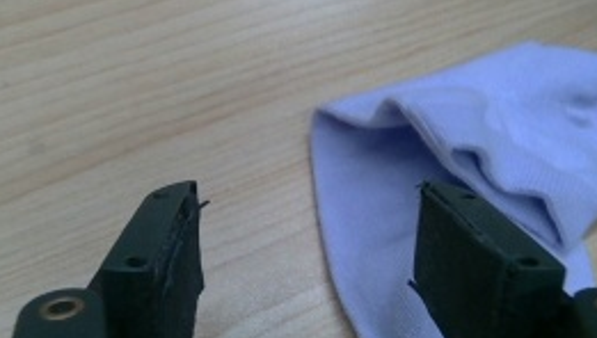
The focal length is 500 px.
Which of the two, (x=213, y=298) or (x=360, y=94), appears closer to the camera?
(x=213, y=298)

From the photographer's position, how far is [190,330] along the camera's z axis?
0.299ft

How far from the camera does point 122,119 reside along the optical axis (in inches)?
6.59

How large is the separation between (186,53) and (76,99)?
4.4cm

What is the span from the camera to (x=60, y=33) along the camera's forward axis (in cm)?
18.5

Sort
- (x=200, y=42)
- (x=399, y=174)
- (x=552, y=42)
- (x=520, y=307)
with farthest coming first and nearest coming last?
(x=552, y=42) → (x=200, y=42) → (x=399, y=174) → (x=520, y=307)

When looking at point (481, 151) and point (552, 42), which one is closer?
point (481, 151)

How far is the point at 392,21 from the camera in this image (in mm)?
208

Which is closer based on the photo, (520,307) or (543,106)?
(520,307)

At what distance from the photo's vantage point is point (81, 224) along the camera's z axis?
146mm

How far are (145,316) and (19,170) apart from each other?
10.9cm

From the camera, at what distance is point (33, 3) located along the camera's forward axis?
19.1cm

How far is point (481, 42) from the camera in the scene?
0.679 feet

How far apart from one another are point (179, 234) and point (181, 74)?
109mm

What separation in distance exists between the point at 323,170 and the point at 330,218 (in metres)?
0.018

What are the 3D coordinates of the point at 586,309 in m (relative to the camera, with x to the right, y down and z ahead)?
(0.037, 0.018, 0.067)

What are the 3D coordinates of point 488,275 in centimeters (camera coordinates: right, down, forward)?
(2.8, 1.6, 7.6)

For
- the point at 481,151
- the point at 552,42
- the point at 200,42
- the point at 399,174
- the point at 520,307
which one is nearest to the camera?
the point at 520,307

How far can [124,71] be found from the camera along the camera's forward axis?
179 mm

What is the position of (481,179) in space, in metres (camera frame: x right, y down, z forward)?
(0.051, 0.003, 0.145)

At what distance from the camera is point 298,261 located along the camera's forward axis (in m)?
0.149

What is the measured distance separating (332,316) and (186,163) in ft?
0.221

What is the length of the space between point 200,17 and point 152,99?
4.4 centimetres
